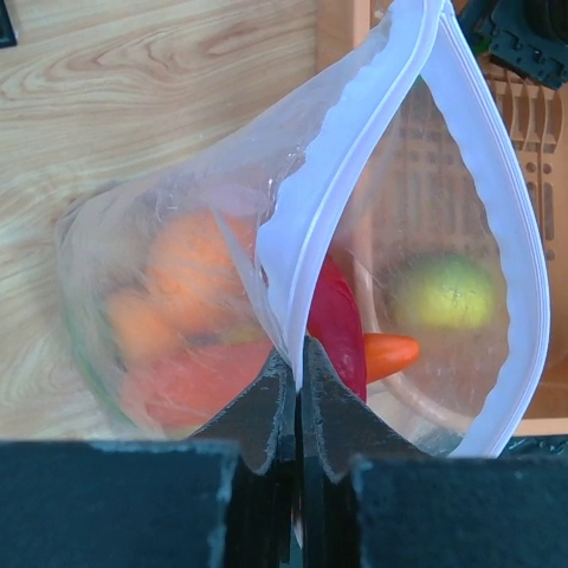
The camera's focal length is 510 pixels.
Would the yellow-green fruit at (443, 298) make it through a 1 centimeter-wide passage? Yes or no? No.
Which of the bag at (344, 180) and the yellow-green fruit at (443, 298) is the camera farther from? yellow-green fruit
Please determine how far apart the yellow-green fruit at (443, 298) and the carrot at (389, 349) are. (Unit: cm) 2.8
